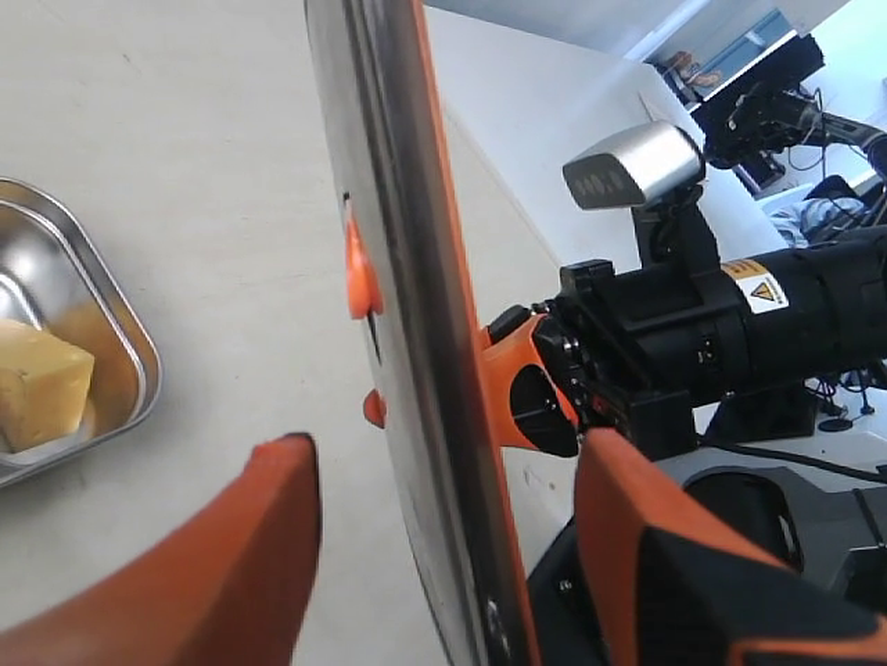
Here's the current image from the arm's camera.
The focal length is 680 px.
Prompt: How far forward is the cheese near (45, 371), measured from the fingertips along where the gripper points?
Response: 189 millimetres

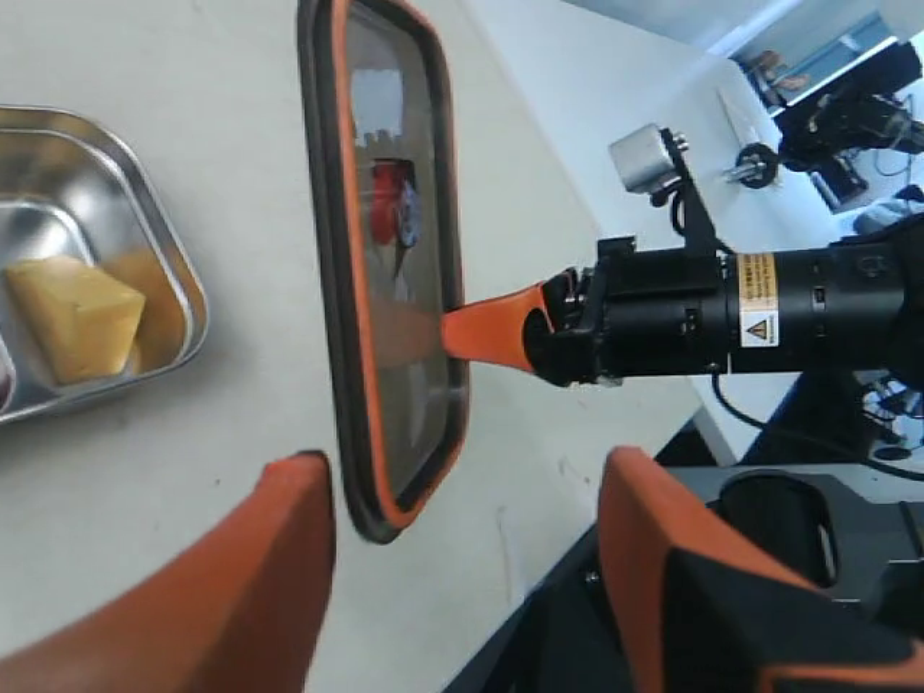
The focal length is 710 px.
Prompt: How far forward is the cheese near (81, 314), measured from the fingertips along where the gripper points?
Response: 211 millimetres

